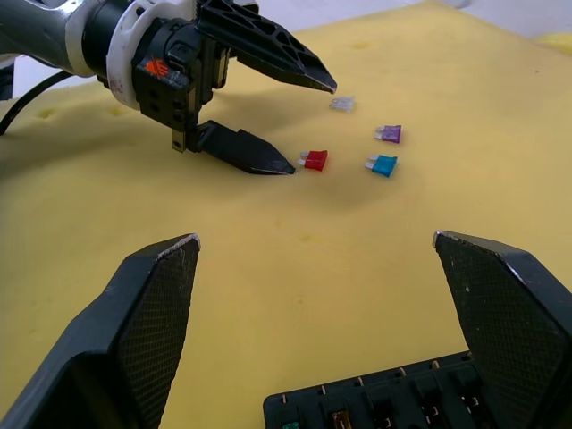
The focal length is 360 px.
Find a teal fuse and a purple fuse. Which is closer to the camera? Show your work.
Teal fuse: at (384, 165), depth ≈ 23.5 cm
Purple fuse: at (390, 133), depth ≈ 26.2 cm
Compare the depths: 23.5 < 26.2
Closer to the camera: teal fuse
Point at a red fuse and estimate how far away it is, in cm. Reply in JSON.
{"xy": [313, 160], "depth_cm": 24.0}
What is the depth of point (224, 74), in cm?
23.8
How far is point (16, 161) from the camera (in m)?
0.26
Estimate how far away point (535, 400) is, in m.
0.07
